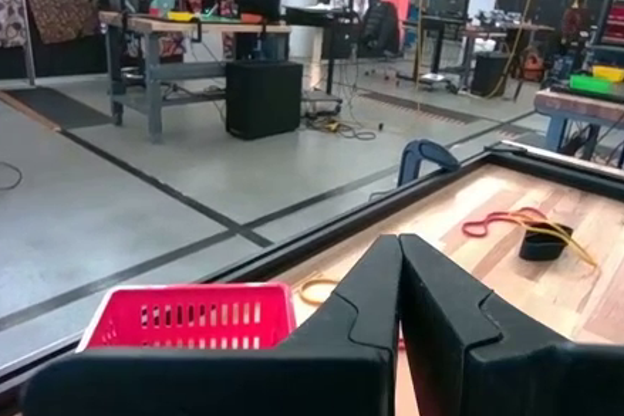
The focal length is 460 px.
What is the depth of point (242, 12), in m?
3.430
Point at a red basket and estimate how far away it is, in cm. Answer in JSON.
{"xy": [186, 315], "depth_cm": 29.0}
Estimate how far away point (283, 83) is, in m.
3.653
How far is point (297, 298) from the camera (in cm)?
38.7
